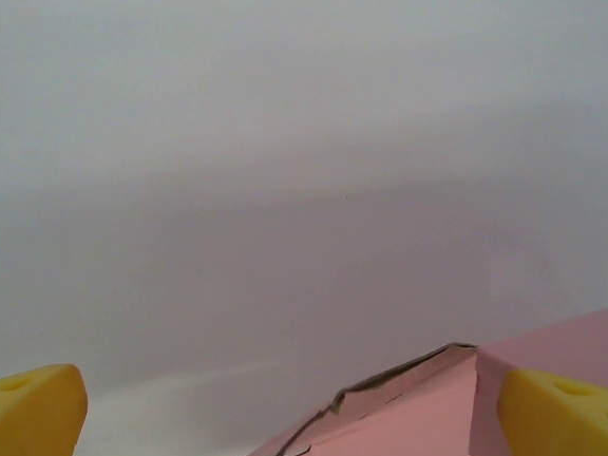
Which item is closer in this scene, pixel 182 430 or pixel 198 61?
pixel 182 430

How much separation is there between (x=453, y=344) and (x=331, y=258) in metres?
0.094

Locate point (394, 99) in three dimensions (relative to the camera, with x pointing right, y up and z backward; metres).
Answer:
(0.068, 0.097, -0.316)

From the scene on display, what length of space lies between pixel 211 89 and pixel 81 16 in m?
0.098

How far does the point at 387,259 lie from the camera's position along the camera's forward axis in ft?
0.884

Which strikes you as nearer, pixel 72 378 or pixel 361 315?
pixel 72 378

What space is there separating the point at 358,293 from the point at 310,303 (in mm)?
31

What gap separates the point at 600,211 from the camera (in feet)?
1.088

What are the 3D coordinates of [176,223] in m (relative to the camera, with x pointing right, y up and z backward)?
(-0.075, 0.003, -0.242)

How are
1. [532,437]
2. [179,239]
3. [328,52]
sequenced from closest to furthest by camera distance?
[532,437] → [179,239] → [328,52]

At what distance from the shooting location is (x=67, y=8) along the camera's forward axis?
10.67 inches

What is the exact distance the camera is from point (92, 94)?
0.256 metres

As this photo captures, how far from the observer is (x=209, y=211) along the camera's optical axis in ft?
0.819

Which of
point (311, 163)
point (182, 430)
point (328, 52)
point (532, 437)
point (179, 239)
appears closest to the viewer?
point (532, 437)

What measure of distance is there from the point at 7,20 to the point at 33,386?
279 millimetres

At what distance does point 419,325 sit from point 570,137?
22.3 cm

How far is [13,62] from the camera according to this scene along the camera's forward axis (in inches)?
9.81

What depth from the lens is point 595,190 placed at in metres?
0.338

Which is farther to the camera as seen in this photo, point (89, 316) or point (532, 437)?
point (89, 316)

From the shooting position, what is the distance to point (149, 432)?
0.665 ft

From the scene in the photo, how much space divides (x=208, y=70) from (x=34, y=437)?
25.6 cm

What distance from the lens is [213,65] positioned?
28.5 centimetres

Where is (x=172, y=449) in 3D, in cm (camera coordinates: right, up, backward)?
(-6.6, -11.1, -20.3)
